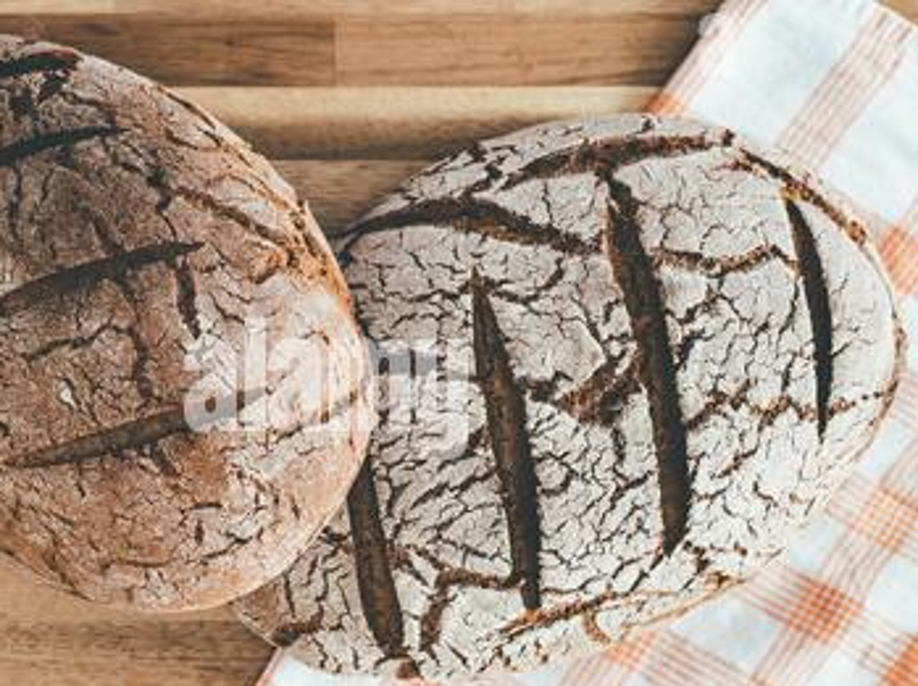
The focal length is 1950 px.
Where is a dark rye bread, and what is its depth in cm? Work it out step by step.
Pixel: (587, 395)
Edges: (303, 658), (819, 185)
Apparent size = sqrt((819 - 303)^2 + (658 - 185)^2) = 700 px
True size ≈ 26.0 cm
Depth = focal length * true size / apparent size = 1950 * 26.0 / 700 = 72.4 cm
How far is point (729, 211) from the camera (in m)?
0.724
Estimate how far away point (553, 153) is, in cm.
74.3
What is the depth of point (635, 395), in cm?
71.4
